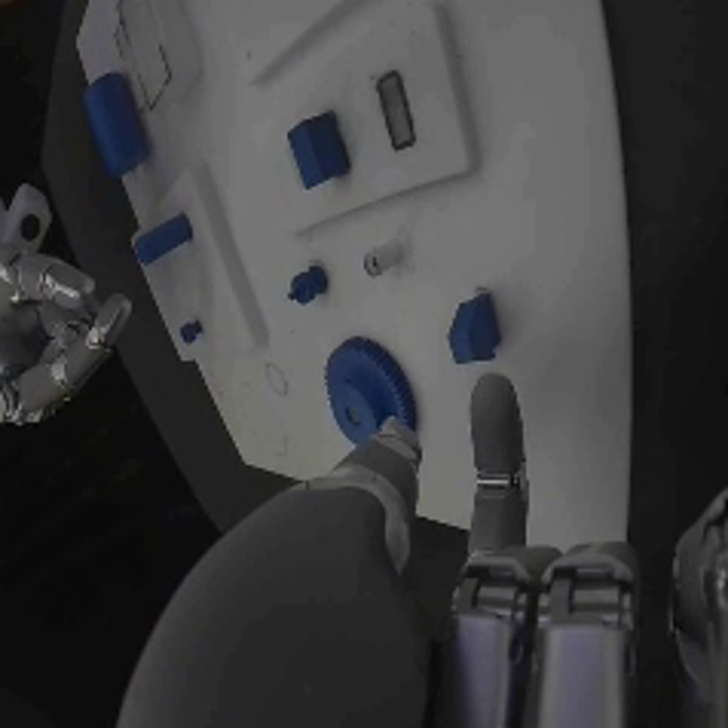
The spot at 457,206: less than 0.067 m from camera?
No.
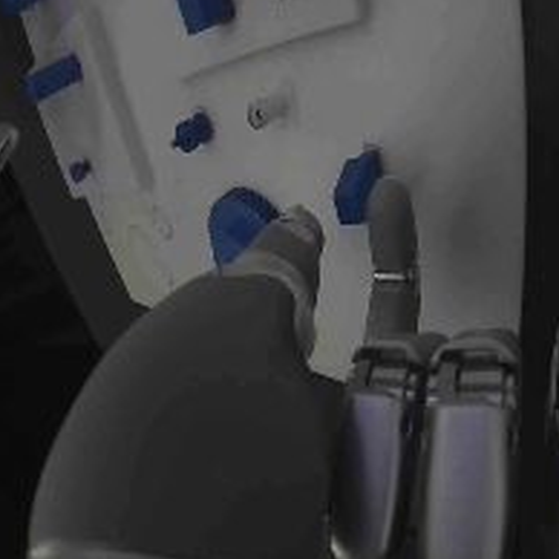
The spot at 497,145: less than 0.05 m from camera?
No.
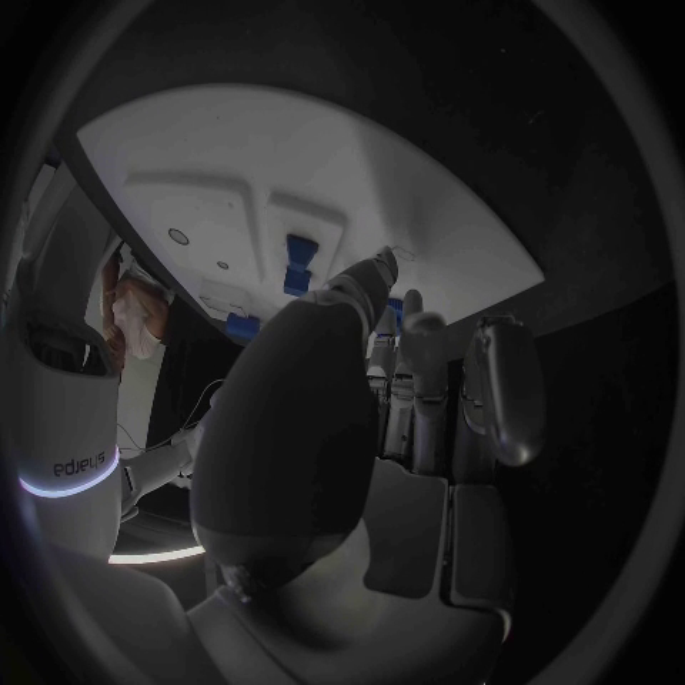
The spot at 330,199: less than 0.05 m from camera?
No.
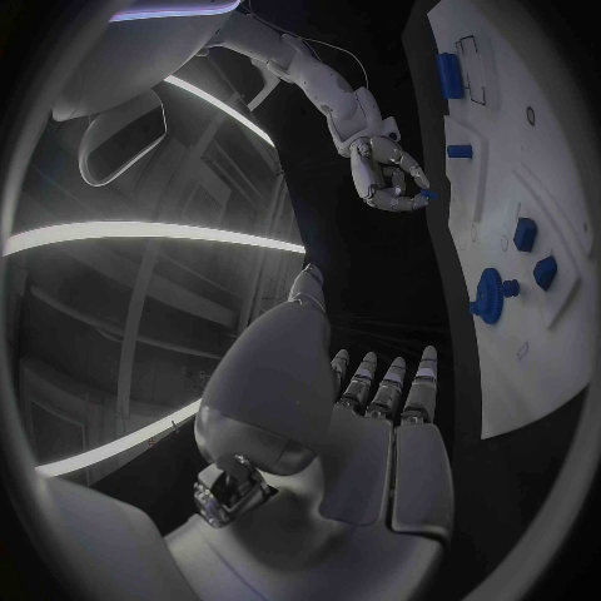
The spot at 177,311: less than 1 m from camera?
No.
